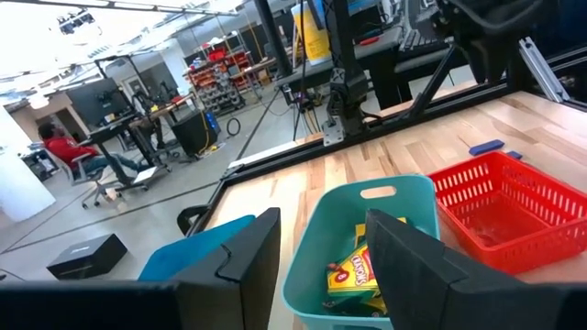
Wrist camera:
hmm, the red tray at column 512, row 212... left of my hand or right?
right

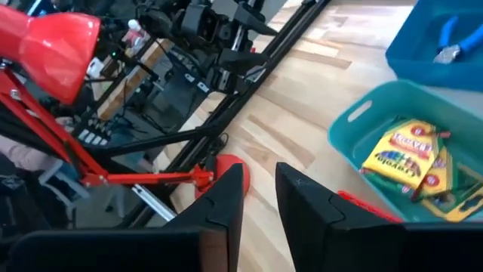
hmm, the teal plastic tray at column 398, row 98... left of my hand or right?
right

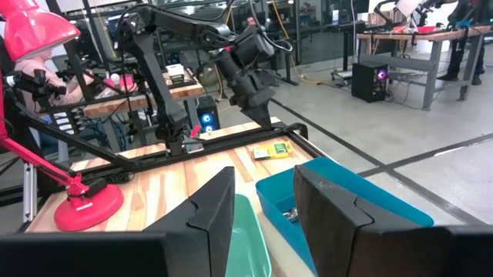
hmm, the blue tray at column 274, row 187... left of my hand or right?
right

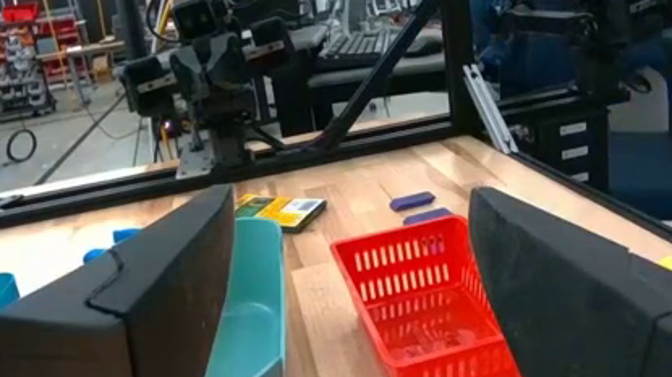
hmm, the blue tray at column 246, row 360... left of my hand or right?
left

